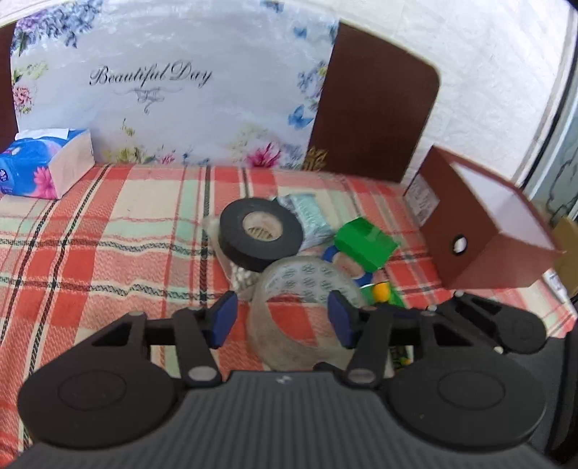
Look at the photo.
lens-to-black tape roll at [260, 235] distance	24 cm
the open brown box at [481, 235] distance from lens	25 cm
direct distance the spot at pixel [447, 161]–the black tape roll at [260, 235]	28 cm
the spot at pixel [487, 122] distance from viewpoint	45 cm
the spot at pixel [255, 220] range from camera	25 cm
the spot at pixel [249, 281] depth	23 cm
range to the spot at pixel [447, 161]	31 cm
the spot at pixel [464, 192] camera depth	28 cm
